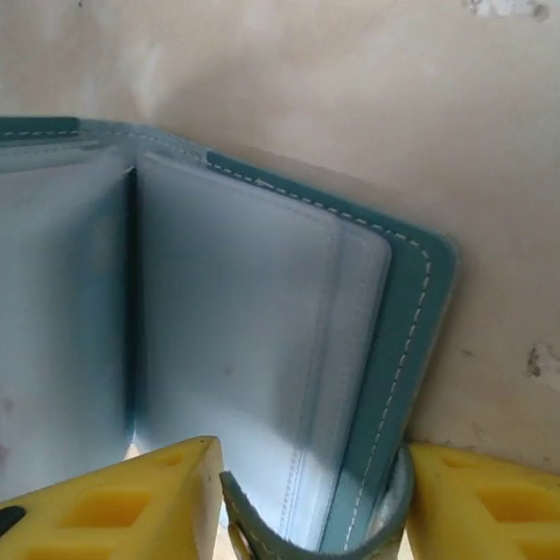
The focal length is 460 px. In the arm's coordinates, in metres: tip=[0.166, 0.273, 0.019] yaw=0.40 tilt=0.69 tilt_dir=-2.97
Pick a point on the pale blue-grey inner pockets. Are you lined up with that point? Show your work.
Pale blue-grey inner pockets: at (242, 350)
Going straight down, the gripper lands at: (314, 458)
Gap right in the picture ≈ -0.022 m
Gap up in the picture ≈ 0.017 m
Picture right, in the arm's axes = (cos(yaw), sin(yaw)) = (cos(0.40), sin(0.40)) = (0.921, 0.389)
Picture up, in the arm's axes = (-sin(yaw), cos(yaw)) = (-0.389, 0.921)
Move = gap right · picture right + gap up · picture up = -0.022 · (0.921, 0.389) + 0.017 · (-0.389, 0.921) = (-0.027, 0.007) m
New position = tip + move = (0.166, 0.273) + (-0.027, 0.007) = (0.139, 0.280) m
Distance to move = √((-0.027)² + 0.007²) = 0.028 m
Lined up (within 0.02 m)? 0.028 ≥ 0.02, so no
